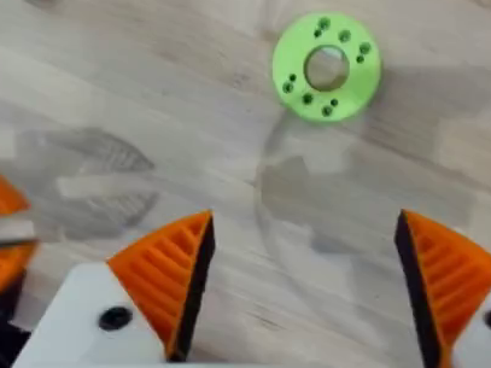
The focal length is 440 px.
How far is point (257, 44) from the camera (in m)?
0.380
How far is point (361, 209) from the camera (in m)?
0.403
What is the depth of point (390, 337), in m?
0.428
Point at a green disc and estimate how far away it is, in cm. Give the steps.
Location: (322, 29)
Edge pixels: (273, 67), (380, 67)
Span in the image = 380 - 273 = 107 px
True span ~ 8.7 cm
Depth = focal length * true span / span in the image = 440 * 8.7 / 107 = 35.8 cm
